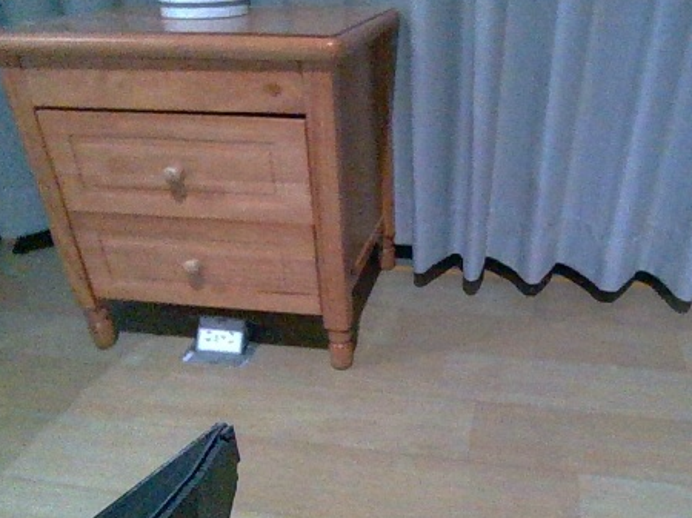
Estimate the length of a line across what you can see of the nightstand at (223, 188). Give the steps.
Actual size ~ 54.6 cm
Edge pixels: (40, 188), (391, 188)
Size in the image = 391 - 40 = 351 px
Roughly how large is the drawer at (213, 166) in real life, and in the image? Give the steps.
Actual size ~ 36.7 cm
Edge pixels: (50, 160), (309, 171)
Size in the image = sqrt((309 - 50)**2 + (171 - 160)**2) = 259 px
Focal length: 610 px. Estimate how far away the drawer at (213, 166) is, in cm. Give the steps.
Depth = focal length * actual size / size in the image = 610 * 36.7 / 259 = 86.4 cm
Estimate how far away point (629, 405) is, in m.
0.94
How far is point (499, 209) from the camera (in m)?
1.10
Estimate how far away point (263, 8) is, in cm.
94.0
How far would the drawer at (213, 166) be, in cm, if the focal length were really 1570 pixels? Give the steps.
Depth = focal length * actual size / size in the image = 1570 * 36.7 / 259 = 222.5 cm
